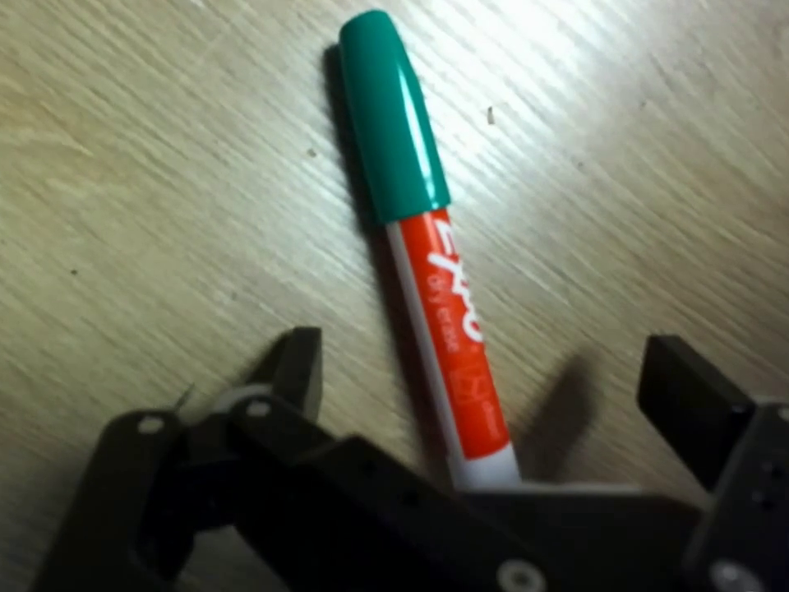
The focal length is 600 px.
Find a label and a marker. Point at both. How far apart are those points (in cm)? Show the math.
Label: pixel (440, 278), depth: about 15.5 cm
Marker: pixel (385, 97), depth: about 15.1 cm
Difference across the image: about 4.7 cm
Depth difference = 15.5 - 15.1 = 0.4 cm
Distance = sqrt(difference across the image^2 + depth difference^2) = sqrt(4.7^2 + 0.4^2) = 4.7 cm
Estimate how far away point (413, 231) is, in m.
0.15
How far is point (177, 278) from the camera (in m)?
0.16
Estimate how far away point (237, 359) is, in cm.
16.0
